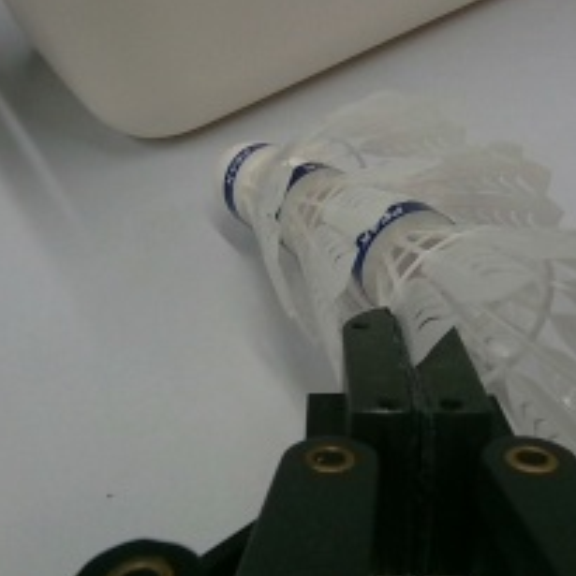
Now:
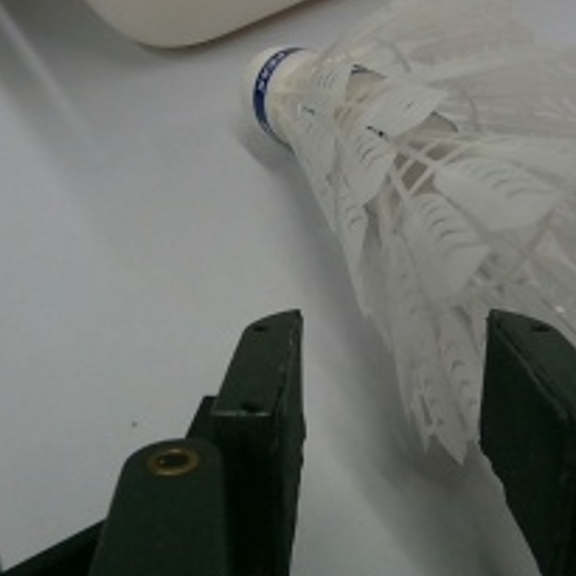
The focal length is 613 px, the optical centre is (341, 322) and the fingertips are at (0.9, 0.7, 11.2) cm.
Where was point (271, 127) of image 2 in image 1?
[242, 217]
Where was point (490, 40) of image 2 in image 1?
[428, 135]
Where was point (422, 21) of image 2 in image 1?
[366, 121]
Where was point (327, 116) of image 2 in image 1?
[292, 206]
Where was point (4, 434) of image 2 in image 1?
out of view
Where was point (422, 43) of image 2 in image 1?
[370, 138]
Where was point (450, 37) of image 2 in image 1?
[394, 133]
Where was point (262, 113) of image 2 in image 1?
[232, 205]
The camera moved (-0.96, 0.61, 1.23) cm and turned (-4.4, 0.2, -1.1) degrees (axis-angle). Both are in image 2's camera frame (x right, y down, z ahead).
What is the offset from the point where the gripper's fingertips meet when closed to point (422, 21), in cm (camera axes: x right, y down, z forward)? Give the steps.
Same point in image 1: (366, 121)
Lens distortion: small
Corrected for the turn = (366, 121) rotated by (4.4, -0.2, 1.1) degrees = (369, 68)
Disparity in x = 369 − 422 = -53 px
Pixels from centre = 369 − 341 = 28 px
Depth = (focal length × move right − pixels from centre × move ahead) ÷ disparity = (613 × (-0.96) − 28 × 1.23) ÷ (-53) = (-588.48 − 34.44) ÷ (-53) = -622.92 ÷ (-53) = 11.8 cm
Right of the camera = (x − centre x) × depth ÷ focal length = (422 − 341) × 11.8 ÷ 613 = 1.6 cm
Down from the camera = (y − centre y) × depth ÷ focal length = (21 − 322) × 11.8 ÷ 613 = -5.8 cm
From the fingertips = (right, down, depth) − fingertips = (1.6, -5.8, 11.8) − (0.9, 0.7, 11.2) = (0.7, -6.5, 0.6) cm
Is that point where the fingertips would close? no
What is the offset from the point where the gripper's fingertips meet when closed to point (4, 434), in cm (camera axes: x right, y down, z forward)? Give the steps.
Same point in image 1: out of view, so can't triangulate
Estimated depth ≈ 13.5 cm
Right of the camera = (x − centre x) × depth ÷ focal length = (4 − 341) × 13.5 ÷ 613 = -7.4 cm
Down from the camera = (y − centre y) × depth ÷ focal length = (434 − 322) × 13.5 ÷ 613 = 2.5 cm
From the fingertips = (right, down, depth) − fingertips = (-7.4, 2.5, 13.5) − (0.9, 0.7, 11.2) = (-8.3, 1.8, 2.3) cm
Is that point where the fingertips would close? no
